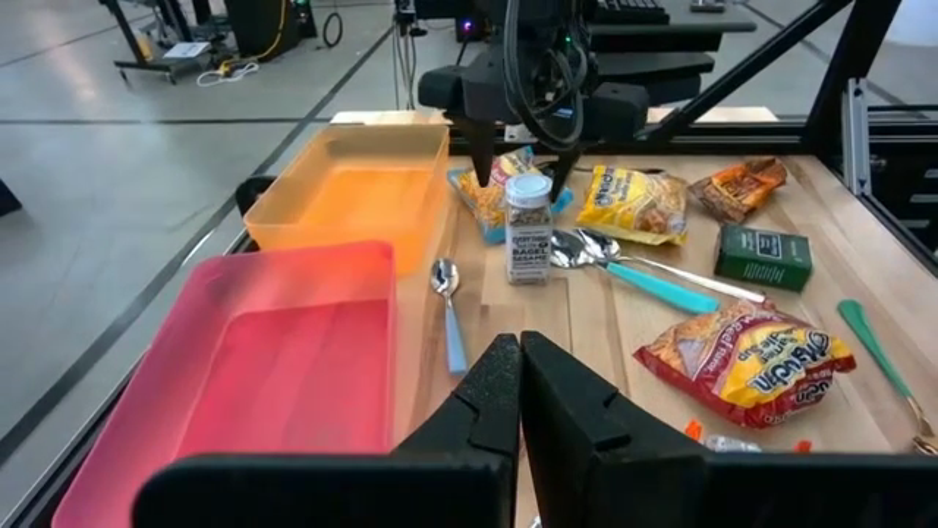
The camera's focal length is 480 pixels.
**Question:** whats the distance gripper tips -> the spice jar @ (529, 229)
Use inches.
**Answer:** 13.7 in

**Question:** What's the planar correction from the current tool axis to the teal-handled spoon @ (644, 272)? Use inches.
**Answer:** 6.6 in right and 4.7 in down

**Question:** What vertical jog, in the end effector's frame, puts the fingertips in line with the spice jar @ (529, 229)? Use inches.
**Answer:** 2.5 in down

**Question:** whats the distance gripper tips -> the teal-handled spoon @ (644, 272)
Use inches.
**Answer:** 16.7 in

